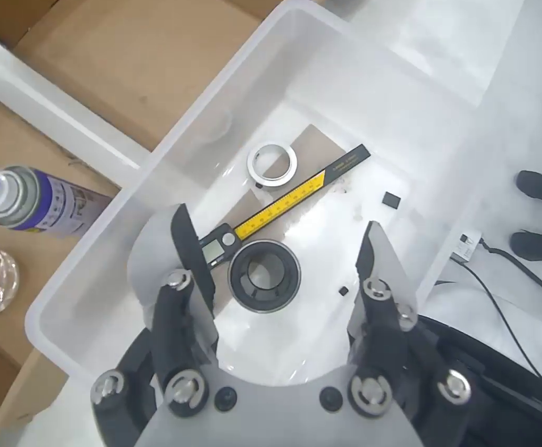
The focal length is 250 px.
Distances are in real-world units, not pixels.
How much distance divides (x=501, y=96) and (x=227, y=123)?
1476 millimetres

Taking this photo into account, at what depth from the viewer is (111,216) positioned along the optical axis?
0.16 m

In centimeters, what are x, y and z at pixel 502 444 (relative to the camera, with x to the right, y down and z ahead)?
(54.7, 52.4, 50.4)

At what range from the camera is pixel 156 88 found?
27.3 centimetres

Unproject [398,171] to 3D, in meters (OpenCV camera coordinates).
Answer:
(0.136, -0.055, 0.260)

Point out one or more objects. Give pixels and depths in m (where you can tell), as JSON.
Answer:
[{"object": "dark bearing sleeve", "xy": [261, 276]}, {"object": "silver ring", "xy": [271, 161]}, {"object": "yellow-and-black digital caliper", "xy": [293, 195], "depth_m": 0.247}]

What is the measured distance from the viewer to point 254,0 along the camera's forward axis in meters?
0.27

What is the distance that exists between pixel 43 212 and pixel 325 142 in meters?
0.25

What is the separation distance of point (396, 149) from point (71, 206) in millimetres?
295

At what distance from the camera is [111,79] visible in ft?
0.90

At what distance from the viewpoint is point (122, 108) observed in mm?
270

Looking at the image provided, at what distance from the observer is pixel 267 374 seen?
231mm

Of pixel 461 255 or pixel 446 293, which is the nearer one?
pixel 446 293

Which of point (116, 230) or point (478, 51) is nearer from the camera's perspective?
point (116, 230)

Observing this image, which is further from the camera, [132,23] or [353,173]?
[132,23]

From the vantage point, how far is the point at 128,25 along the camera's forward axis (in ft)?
0.94

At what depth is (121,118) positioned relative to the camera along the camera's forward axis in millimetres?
268

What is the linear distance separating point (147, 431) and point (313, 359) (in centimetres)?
20.7
